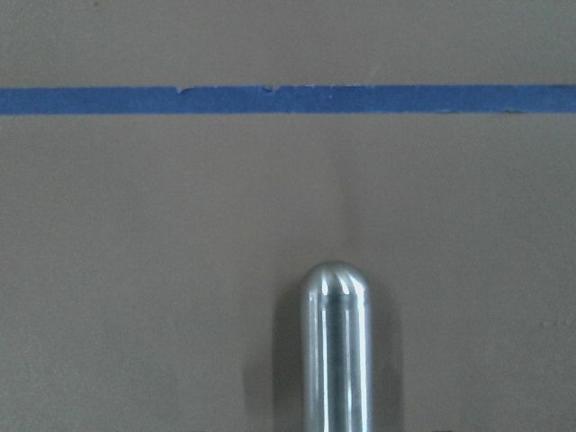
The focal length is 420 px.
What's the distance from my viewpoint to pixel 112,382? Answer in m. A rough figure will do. 0.16 m
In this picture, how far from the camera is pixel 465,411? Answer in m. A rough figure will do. 0.16 m
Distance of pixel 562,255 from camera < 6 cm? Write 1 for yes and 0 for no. 0
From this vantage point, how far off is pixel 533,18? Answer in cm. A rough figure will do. 15 cm
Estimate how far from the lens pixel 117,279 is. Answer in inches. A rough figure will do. 6 in
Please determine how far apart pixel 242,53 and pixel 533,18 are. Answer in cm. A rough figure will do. 10 cm
